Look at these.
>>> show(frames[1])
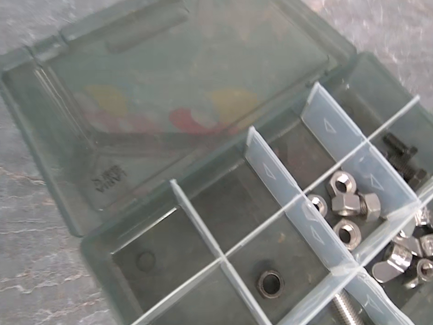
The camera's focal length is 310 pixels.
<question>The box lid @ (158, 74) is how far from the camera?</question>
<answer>Roughly 330 mm.</answer>
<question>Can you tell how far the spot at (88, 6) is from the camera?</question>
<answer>Roughly 363 mm.</answer>
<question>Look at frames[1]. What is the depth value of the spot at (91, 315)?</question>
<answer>Roughly 248 mm.</answer>
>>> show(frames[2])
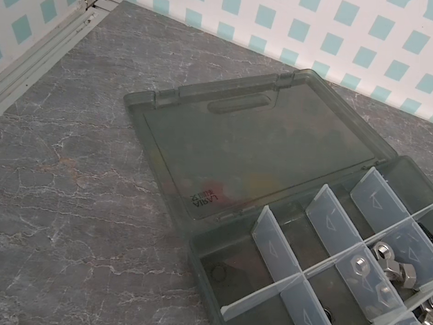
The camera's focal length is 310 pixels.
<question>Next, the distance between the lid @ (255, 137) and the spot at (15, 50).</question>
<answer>Roughly 360 mm.</answer>
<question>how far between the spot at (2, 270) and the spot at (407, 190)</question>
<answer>Roughly 434 mm.</answer>
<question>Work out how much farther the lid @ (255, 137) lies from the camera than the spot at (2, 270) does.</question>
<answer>Roughly 134 mm.</answer>
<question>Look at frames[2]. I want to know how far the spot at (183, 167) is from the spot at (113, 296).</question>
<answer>Roughly 143 mm.</answer>
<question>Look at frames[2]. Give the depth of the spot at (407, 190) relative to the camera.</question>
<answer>Roughly 372 mm.</answer>
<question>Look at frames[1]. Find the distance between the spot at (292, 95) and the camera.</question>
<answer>Roughly 279 mm.</answer>
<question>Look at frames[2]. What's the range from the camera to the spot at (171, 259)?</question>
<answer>Roughly 297 mm.</answer>
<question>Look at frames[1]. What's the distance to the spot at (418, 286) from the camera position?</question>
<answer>Roughly 249 mm.</answer>
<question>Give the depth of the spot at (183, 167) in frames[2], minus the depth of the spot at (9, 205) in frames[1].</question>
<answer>79 mm.</answer>
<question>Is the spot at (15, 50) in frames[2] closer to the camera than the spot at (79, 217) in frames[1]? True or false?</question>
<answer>False.</answer>
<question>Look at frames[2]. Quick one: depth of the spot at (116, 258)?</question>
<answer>Roughly 290 mm.</answer>
